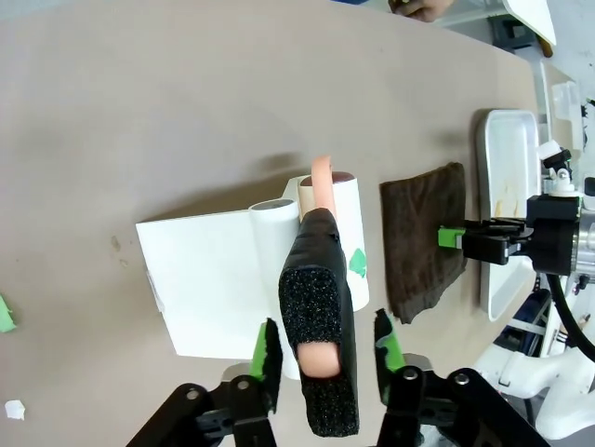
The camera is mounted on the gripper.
Compute the depth of the point at (179, 44) in camera coordinates. 20.5 cm
how far the point at (179, 44) from the point at (281, 293) 19.6 cm
What is the distance between the camera and the point at (440, 150)? 39.8 cm
Which lies at the greater depth: the point at (481, 267) or the point at (391, 26)? the point at (481, 267)
Looking at this photo, what's the depth of the point at (385, 43)? 32.0 cm
How far off is the point at (440, 150) from the point at (481, 267)? 24.3 cm
How much greater is the camera distance to the point at (447, 241) than to the point at (281, 293)? 27.6 cm
